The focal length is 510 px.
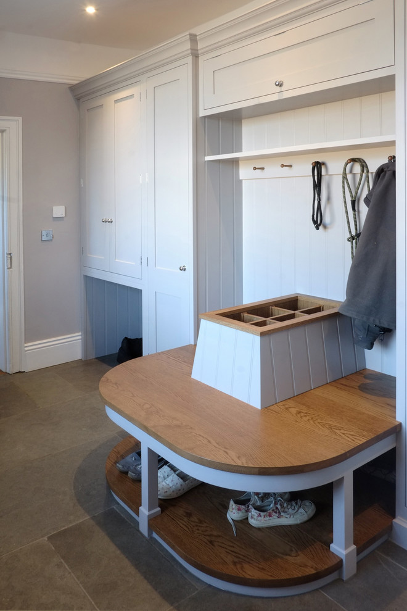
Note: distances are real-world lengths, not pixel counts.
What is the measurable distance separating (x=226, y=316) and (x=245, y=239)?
87 centimetres

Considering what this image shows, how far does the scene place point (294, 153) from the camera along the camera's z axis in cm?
255

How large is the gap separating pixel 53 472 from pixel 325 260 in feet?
5.57

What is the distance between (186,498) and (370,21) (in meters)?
2.00

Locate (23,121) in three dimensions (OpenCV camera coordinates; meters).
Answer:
(-1.29, -1.32, 3.65)

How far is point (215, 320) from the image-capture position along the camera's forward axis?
2117 mm

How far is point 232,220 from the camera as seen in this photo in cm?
297

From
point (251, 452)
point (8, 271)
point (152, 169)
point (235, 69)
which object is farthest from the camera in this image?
point (8, 271)

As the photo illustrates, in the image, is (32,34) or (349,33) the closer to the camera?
(349,33)

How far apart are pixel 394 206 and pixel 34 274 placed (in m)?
2.78

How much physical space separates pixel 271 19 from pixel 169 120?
0.86 metres

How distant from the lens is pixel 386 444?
5.96 ft

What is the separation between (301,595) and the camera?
1675mm

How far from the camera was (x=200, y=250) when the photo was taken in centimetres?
290

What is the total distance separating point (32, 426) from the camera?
9.65ft

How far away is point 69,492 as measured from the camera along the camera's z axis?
2.28 meters

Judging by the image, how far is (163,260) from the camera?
3.12m

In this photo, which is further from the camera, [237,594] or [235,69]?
[235,69]

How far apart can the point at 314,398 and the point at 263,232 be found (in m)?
1.19

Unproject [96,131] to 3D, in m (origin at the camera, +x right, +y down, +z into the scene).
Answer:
(-0.77, -1.26, 3.67)

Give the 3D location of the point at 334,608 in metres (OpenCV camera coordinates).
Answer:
(0.42, 0.96, 1.61)

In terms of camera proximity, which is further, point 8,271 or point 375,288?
point 8,271

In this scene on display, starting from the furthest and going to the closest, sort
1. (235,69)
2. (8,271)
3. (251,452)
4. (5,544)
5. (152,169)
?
1. (8,271)
2. (152,169)
3. (235,69)
4. (5,544)
5. (251,452)
